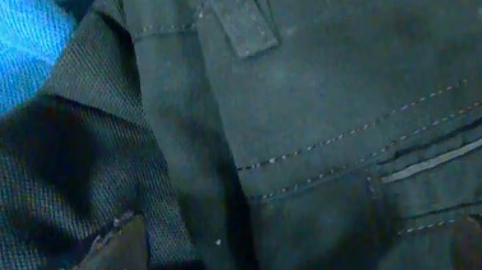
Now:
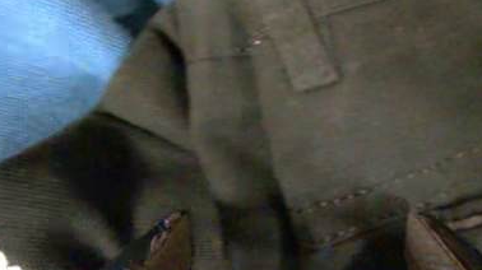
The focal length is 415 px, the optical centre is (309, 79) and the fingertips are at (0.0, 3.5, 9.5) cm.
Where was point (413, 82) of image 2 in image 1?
[345, 45]
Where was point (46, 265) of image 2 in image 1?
[4, 240]
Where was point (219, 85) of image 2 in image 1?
[167, 60]
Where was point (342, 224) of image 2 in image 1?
[289, 180]
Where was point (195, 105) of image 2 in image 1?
[144, 80]
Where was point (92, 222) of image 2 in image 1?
[48, 197]
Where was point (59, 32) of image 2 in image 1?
out of view
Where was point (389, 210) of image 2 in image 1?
[334, 166]
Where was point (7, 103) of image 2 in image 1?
out of view
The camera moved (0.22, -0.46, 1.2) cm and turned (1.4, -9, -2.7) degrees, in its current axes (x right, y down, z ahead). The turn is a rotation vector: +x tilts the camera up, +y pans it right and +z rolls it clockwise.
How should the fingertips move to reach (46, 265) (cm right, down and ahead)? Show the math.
Same point in image 1: (4, 240)
Lens distortion: small
Corrected for the turn = (4, 240) rotated by (-1.4, 9, 2.7) degrees = (86, 224)
Parallax in y = 224 - 265 = -41 px
Pixels from centre = 224 - 79 = 145 px
Depth = (focal length * move down - pixels from centre * move ahead) / parallax = (415 * (-0.46) - 145 * 1.2) / (-41) = (-190.9 - 174) / (-41) = -364.9 / (-41) = 8.9 cm
Right of the camera = (x - centre x) * depth / focal length = (46 - 309) * 8.9 / 415 = -5.6 cm
Down from the camera = (y - centre y) * depth / focal length = (265 - 79) * 8.9 / 415 = 4.0 cm
Offset = (right, down, depth) - fingertips = (-5.6, 4.0, 8.9) - (0.0, 3.5, 9.5) = (-5.6, 0.5, -0.6) cm
Between the fingers? no
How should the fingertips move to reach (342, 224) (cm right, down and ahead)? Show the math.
Same point in image 1: (289, 180)
Lens distortion: small
Corrected for the turn = (289, 180) rotated by (-1.4, 9, 2.7) degrees = (349, 192)
Parallax in y = 192 - 224 = -32 px
Pixels from centre = 192 - 79 = 113 px
Depth = (focal length * move down - pixels from centre * move ahead) / parallax = (415 * (-0.46) - 113 * 1.2) / (-32) = (-190.9 - 135.6) / (-32) = -326.5 / (-32) = 10.2 cm
Right of the camera = (x - centre x) * depth / focal length = (342 - 309) * 10.2 / 415 = 0.8 cm
Down from the camera = (y - centre y) * depth / focal length = (224 - 79) * 10.2 / 415 = 3.6 cm
Offset = (right, down, depth) - fingertips = (0.8, 3.6, 10.2) - (0.0, 3.5, 9.5) = (0.8, 0.1, 0.7) cm
Between the fingers? maybe
